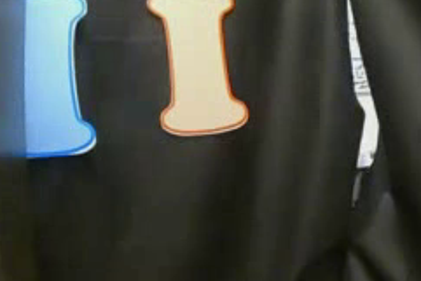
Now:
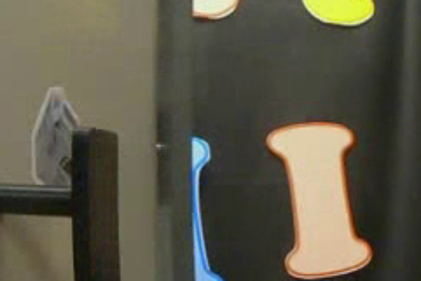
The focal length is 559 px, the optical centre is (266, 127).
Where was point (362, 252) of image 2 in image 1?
[239, 112]
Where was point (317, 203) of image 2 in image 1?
[194, 62]
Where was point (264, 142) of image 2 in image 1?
[143, 3]
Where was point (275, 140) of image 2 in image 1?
[154, 2]
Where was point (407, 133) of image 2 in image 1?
[293, 4]
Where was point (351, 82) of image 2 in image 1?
out of view
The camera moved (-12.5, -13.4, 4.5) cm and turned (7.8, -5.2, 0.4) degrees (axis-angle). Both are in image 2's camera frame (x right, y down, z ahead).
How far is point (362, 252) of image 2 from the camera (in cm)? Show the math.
In image 1: (239, 112)
Lens distortion: too large to triangulate
Depth ≈ 92.4 cm
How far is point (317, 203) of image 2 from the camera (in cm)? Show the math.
In image 1: (194, 62)
Lens distortion: too large to triangulate
Depth ≈ 91.4 cm
